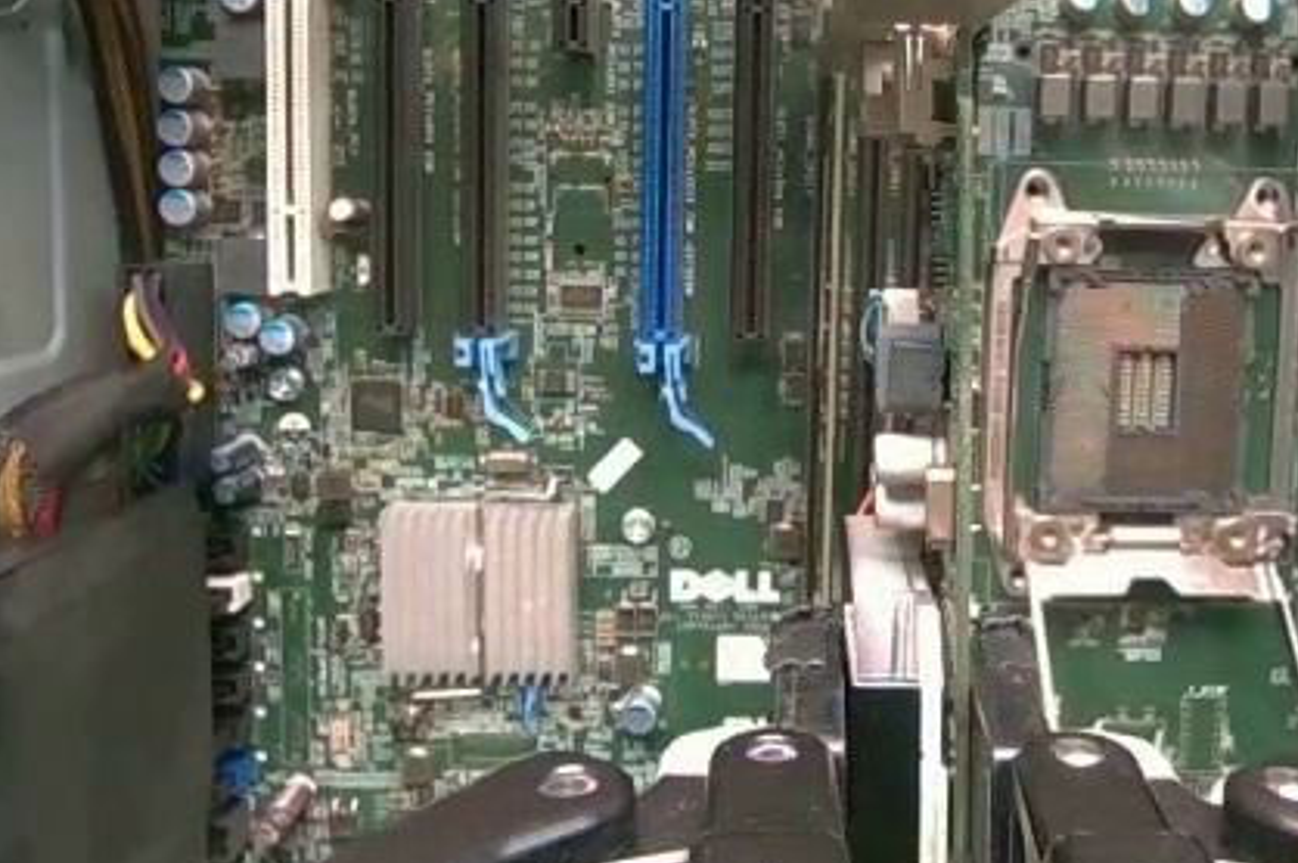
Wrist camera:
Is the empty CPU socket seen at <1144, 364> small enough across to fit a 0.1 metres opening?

yes

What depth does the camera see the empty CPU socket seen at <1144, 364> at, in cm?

Somewhere near 29.4 centimetres.

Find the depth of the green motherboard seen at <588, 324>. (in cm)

Around 28.7 centimetres.

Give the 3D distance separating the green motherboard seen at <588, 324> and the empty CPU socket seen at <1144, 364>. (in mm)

Close to 133 millimetres.

